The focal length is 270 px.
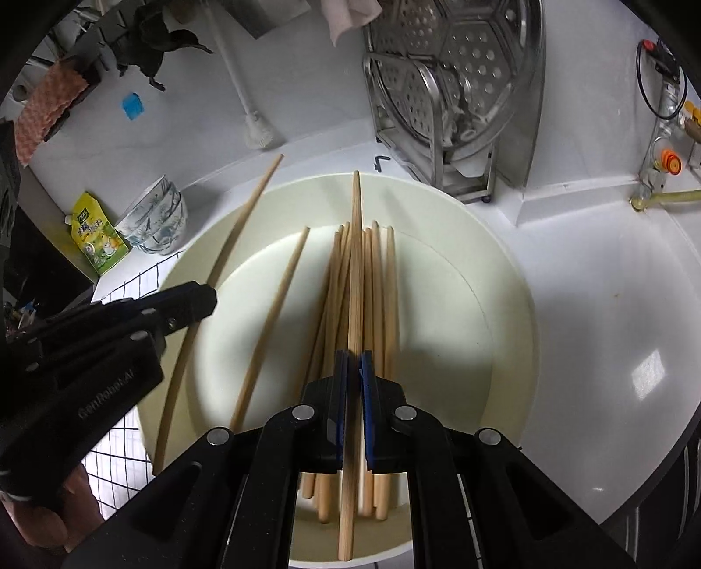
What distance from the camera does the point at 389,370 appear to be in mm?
179

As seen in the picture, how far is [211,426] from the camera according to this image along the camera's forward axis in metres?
0.185

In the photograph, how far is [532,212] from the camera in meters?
0.243

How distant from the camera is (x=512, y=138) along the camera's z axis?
0.208m

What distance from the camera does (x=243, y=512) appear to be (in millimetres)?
40

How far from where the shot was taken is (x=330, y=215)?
0.260 metres

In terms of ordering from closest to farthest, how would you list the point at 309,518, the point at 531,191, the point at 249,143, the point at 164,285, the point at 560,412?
the point at 309,518 → the point at 560,412 → the point at 164,285 → the point at 531,191 → the point at 249,143

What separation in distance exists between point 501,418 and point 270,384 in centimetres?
16.6

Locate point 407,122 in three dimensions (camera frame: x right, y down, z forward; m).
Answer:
(0.069, -0.220, 0.280)

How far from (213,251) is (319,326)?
0.134m

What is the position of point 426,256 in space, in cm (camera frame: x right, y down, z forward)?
(6.5, -3.7, 22.9)

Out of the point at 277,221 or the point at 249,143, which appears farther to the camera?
the point at 249,143

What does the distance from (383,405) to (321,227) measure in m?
0.219

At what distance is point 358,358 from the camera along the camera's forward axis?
0.415 feet

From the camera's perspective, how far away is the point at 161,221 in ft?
1.012

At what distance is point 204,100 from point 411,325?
434 mm

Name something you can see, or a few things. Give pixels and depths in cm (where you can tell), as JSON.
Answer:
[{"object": "green packet", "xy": [99, 236]}, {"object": "perforated steamer tray", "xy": [455, 88], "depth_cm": 16.8}, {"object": "cream round basin", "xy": [503, 280], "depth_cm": 15.6}, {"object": "checked cloth", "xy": [120, 465]}]
